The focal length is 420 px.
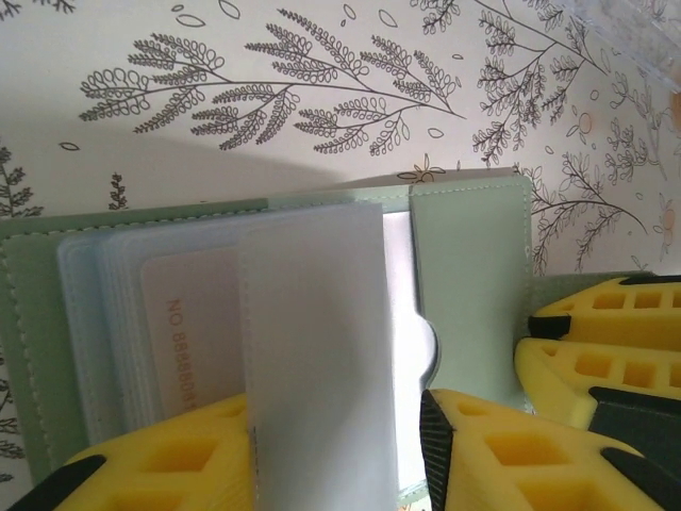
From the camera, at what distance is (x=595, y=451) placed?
0.062 metres

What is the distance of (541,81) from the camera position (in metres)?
0.160

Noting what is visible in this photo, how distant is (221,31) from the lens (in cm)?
9.9

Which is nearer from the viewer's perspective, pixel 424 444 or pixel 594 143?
pixel 424 444

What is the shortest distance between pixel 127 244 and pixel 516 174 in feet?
0.443

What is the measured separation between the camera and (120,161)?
0.297 feet

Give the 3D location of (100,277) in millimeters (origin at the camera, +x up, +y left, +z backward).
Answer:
(-4, 51, -87)

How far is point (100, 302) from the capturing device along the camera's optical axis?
8.8cm

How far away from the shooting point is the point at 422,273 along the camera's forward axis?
5.09 inches

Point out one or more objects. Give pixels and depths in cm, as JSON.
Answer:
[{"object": "pale card", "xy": [192, 330], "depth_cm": 9.2}, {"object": "frosted plastic sleeve", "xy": [309, 341], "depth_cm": 9.2}, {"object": "open holder", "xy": [468, 287], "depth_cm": 14.0}]

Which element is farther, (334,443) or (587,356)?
(587,356)

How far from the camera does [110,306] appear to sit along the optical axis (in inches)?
3.41

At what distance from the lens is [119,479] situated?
5.8cm

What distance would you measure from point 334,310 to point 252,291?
0.074 ft

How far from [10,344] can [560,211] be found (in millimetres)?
186

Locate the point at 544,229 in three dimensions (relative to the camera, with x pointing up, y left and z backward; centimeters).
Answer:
(1.1, -8.2, -16.9)

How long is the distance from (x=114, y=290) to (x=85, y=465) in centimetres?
3.6
